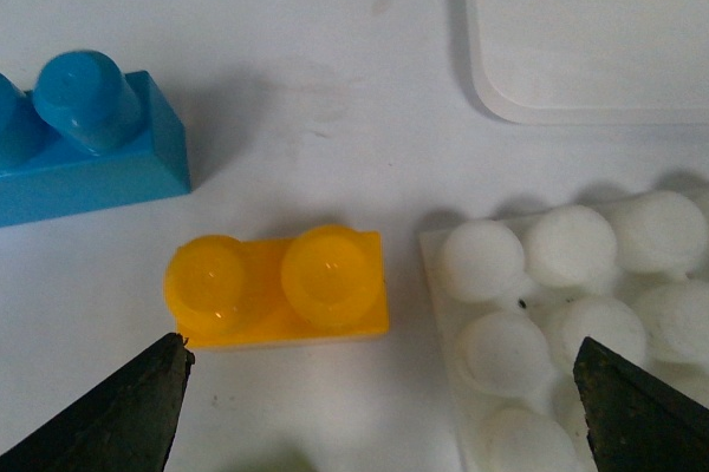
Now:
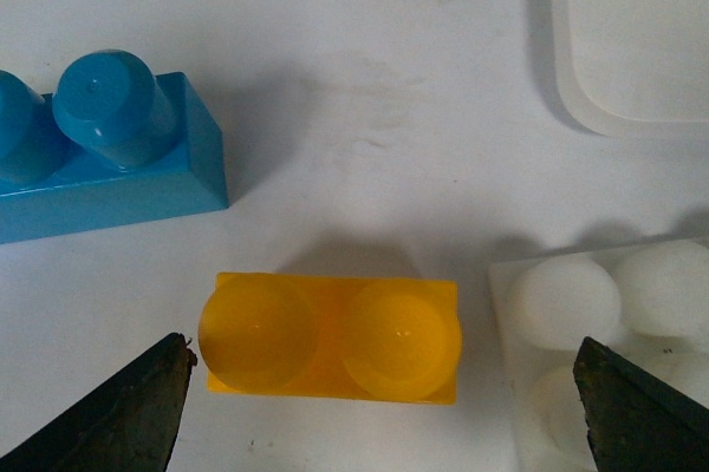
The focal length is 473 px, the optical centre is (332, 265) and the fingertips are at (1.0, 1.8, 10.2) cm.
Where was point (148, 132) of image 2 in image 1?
[117, 120]
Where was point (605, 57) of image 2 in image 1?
[508, 56]
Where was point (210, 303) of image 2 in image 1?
[172, 265]
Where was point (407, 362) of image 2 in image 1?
[337, 289]
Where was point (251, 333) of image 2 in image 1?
[206, 281]
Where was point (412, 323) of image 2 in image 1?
[340, 258]
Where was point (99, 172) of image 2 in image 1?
[74, 156]
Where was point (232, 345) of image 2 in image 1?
[190, 292]
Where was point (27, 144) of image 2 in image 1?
[10, 130]
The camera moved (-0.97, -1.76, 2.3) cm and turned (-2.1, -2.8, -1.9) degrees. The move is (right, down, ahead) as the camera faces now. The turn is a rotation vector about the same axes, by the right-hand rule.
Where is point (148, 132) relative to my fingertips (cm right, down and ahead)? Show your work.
In image 1: (117, 120)
Lens distortion: small
Corrected for the turn = (117, 120) rotated by (2.1, 2.8, 1.9) degrees = (147, 97)
Parallax in y = 97 - 132 = -35 px
Pixels from centre = 97 - 265 = -168 px
Depth = (focal length * move down - pixels from centre * move ahead) / parallax = (473 * (-1.76) - (-168) * 2.3) / (-35) = (-832.48 - (-386.4)) / (-35) = -446.08 / (-35) = 12.7 cm
Right of the camera = (x - centre x) * depth / focal length = (148 - 332) * 12.7 / 473 = -4.9 cm
Down from the camera = (y - centre y) * depth / focal length = (132 - 265) * 12.7 / 473 = -3.6 cm
Offset = (right, down, depth) - fingertips = (-4.9, -3.6, 12.7) - (1.0, 1.8, 10.2) = (-5.9, -5.4, 2.5) cm
Between the fingers? no
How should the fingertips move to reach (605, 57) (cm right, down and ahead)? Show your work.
In image 1: (508, 56)
Lens distortion: small
Corrected for the turn = (508, 56) rotated by (2.1, 2.8, 1.9) degrees = (546, 37)
Parallax in x = 546 - 605 = -59 px
Pixels from centre = 546 - 332 = 214 px
Depth = (focal length * move right - pixels from centre * move ahead) / parallax = (473 * (-0.97) - 214 * 2.3) / (-59) = (-458.81 - 492.2) / (-59) = -951.01 / (-59) = 16.1 cm
Right of the camera ≈ 9.4 cm
Down from the camera ≈ -7.2 cm
Offset = (right, down, depth) - fingertips = (9.4, -7.2, 16.1) - (1.0, 1.8, 10.2) = (8.4, -9.0, 5.9) cm
Between the fingers? no
